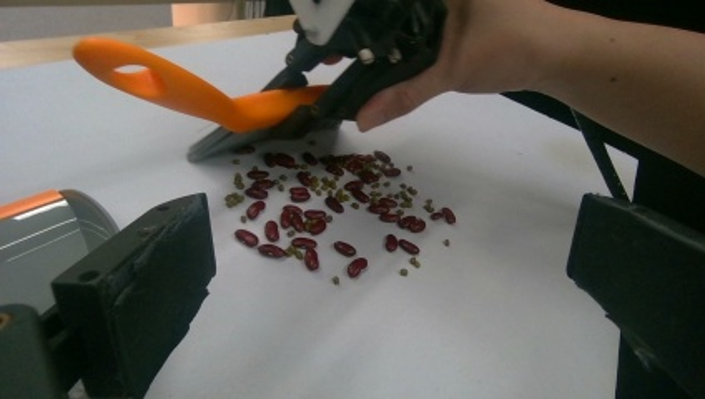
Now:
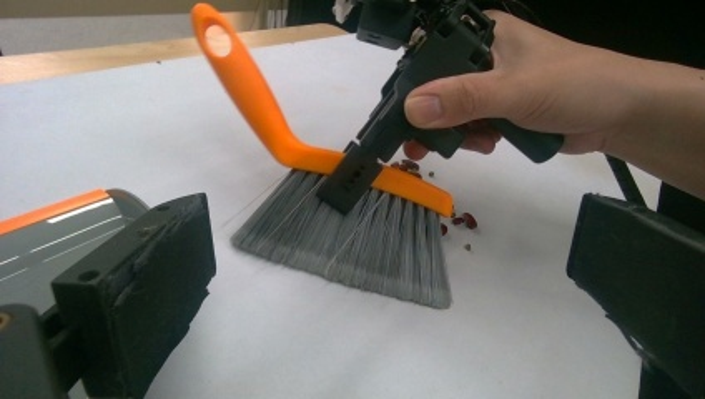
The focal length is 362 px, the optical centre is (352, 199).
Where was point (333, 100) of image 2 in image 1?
hidden
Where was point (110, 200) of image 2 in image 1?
[64, 201]
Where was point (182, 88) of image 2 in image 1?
hidden
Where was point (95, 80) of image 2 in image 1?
[51, 73]
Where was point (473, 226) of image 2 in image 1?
[451, 221]
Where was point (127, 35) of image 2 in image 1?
[97, 26]
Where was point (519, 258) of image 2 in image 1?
[498, 251]
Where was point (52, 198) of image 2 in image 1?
out of view
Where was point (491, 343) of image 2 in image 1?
[469, 340]
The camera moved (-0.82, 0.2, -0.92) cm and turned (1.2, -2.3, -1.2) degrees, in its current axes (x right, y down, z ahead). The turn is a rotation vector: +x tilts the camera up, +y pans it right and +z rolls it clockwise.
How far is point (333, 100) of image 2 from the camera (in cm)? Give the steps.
Same point in image 1: hidden, so can't triangulate
Depth by eye: about 41.3 cm
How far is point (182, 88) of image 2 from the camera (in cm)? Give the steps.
Same point in image 1: hidden, so can't triangulate
Depth by eye: about 35.6 cm
